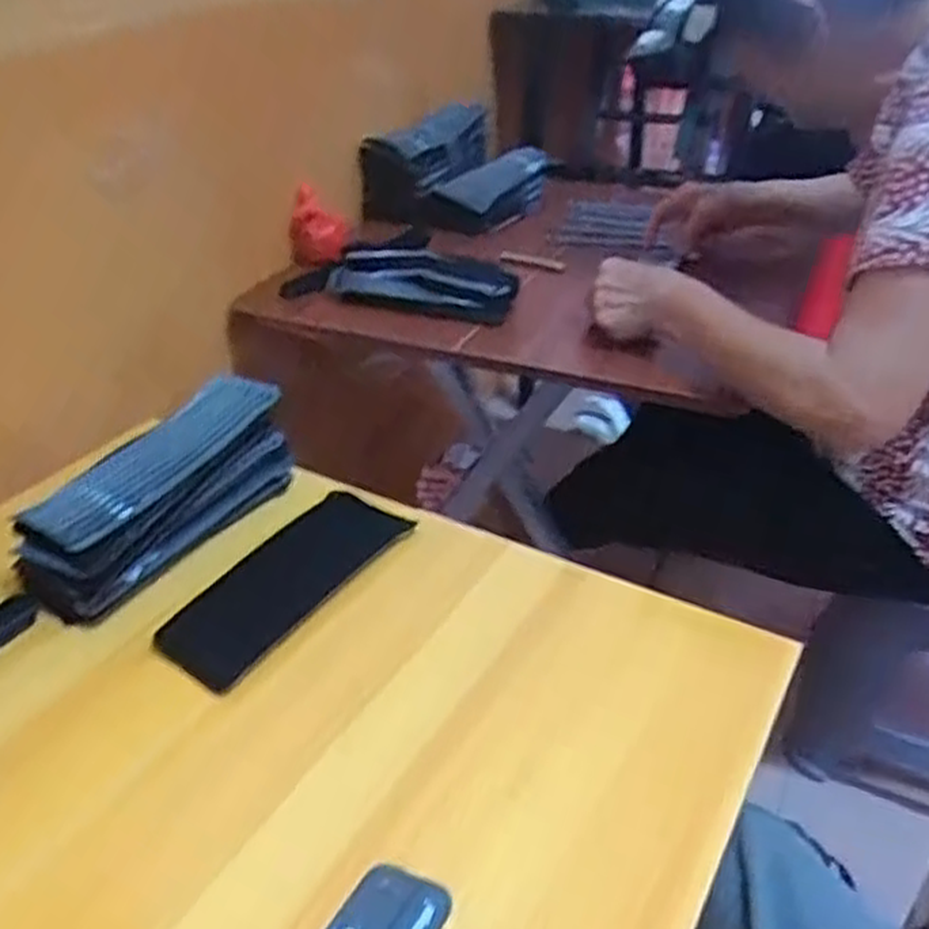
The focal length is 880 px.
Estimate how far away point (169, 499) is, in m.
0.62
